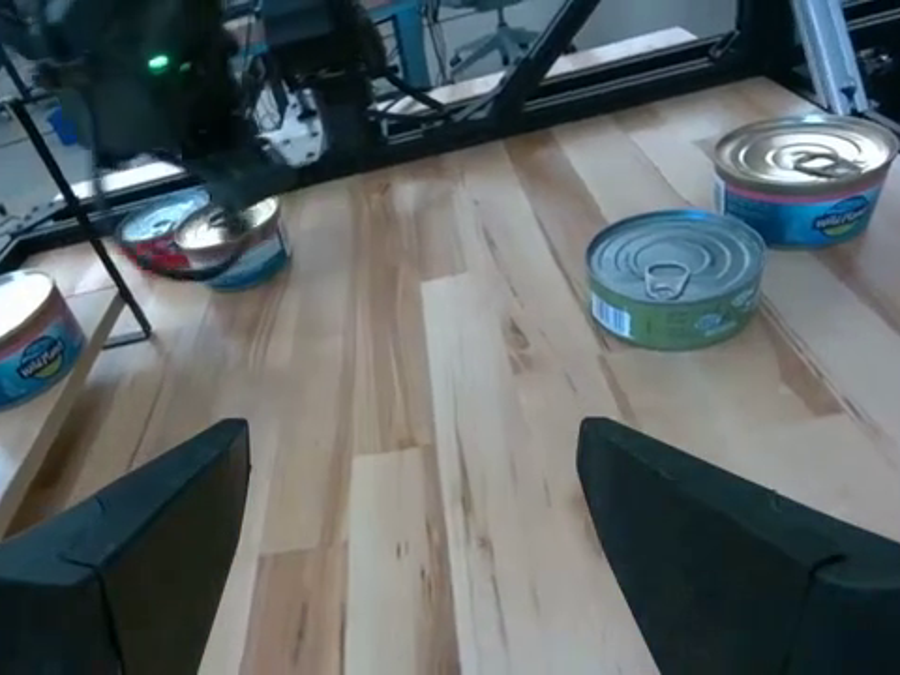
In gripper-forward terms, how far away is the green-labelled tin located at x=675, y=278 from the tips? 0.201 metres.
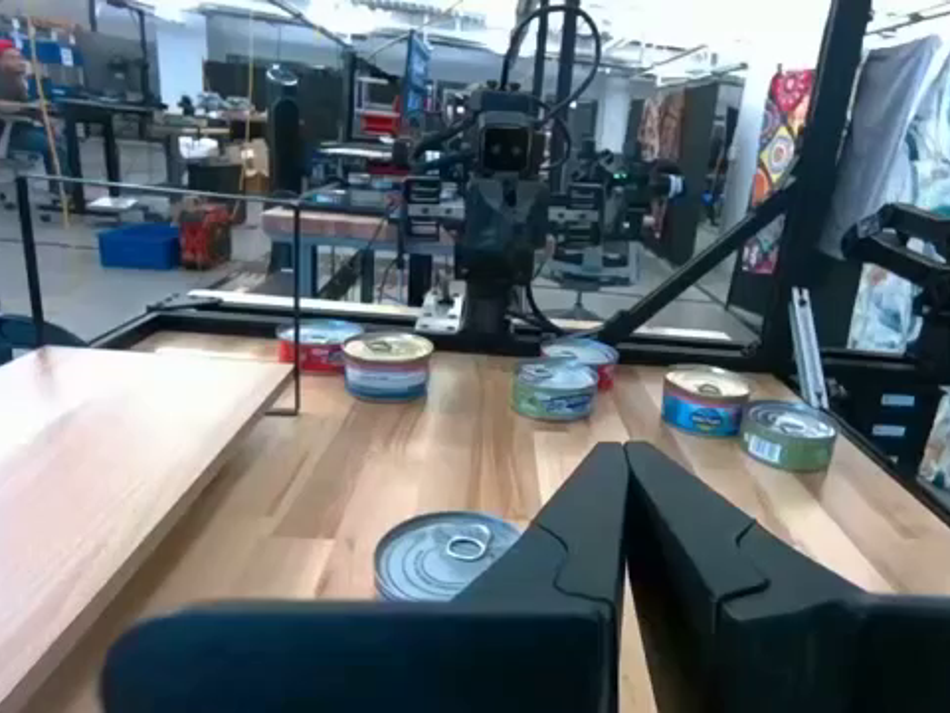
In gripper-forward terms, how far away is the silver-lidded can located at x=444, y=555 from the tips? 0.204 metres.
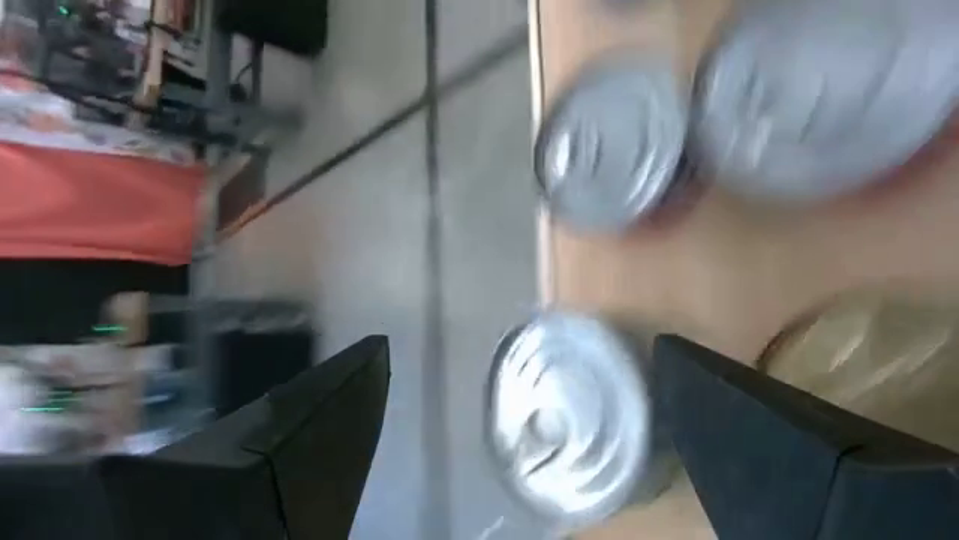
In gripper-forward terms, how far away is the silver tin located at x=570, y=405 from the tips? 0.066 metres.
